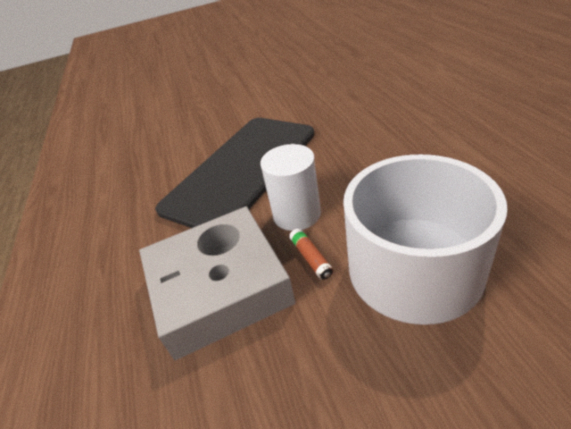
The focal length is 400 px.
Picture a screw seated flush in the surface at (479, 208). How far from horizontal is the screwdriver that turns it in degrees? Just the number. 0
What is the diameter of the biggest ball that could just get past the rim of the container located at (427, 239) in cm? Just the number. 7.5
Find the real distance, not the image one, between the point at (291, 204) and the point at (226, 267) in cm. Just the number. 6.6
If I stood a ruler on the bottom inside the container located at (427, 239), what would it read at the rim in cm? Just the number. 5.1
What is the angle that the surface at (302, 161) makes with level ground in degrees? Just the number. 0
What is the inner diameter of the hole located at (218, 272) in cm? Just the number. 1.3
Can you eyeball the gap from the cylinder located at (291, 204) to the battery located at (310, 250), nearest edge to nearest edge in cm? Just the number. 0.7
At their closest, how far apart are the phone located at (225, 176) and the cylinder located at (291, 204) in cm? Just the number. 2.0
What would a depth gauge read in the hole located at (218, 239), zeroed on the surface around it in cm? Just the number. 2.2
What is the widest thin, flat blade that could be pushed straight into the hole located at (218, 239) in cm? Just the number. 2.9
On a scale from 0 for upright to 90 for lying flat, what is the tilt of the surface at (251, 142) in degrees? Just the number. 90
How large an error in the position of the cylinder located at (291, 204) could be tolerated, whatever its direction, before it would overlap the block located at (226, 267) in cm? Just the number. 1.8
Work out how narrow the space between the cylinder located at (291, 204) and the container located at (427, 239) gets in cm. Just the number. 3.9
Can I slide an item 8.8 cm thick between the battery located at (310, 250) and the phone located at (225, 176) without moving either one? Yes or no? no
